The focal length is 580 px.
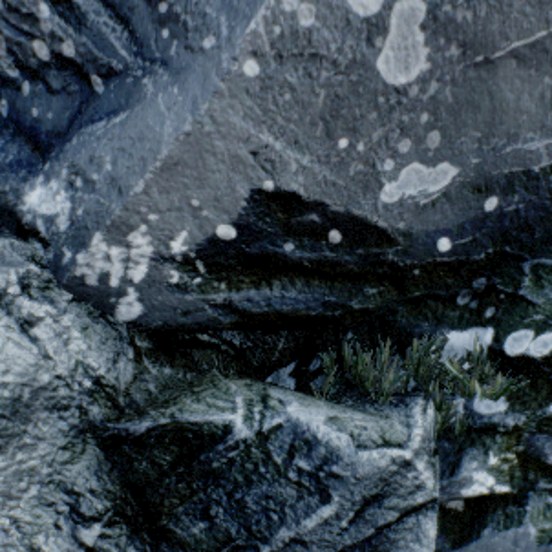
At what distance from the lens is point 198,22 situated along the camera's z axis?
239 centimetres

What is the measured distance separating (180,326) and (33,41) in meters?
1.59

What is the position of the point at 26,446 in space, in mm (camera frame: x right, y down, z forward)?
(-1167, 804, 2879)

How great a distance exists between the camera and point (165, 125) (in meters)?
2.56

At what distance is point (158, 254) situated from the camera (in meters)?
2.97

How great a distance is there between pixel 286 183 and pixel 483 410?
1.73 m

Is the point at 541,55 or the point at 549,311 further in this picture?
the point at 549,311

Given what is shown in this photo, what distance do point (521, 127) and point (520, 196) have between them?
0.41 m

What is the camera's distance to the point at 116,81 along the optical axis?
2627mm

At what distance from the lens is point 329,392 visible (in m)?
3.47

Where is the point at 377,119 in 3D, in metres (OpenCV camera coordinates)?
(0.47, -0.72, 2.64)

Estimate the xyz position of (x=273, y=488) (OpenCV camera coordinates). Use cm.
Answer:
(0, 108, 303)

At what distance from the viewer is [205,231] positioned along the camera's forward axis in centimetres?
291

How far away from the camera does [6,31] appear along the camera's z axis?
268 cm

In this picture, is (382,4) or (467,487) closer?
(382,4)

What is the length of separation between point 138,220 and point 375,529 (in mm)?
1976

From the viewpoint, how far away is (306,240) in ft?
10.1

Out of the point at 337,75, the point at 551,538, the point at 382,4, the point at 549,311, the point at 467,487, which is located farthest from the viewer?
the point at 551,538

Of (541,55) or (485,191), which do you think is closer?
(541,55)

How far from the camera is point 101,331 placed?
3.16 metres

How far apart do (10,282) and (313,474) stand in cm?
175

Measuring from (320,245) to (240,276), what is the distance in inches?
18.6

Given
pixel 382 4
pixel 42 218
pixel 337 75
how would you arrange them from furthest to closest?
pixel 42 218
pixel 337 75
pixel 382 4
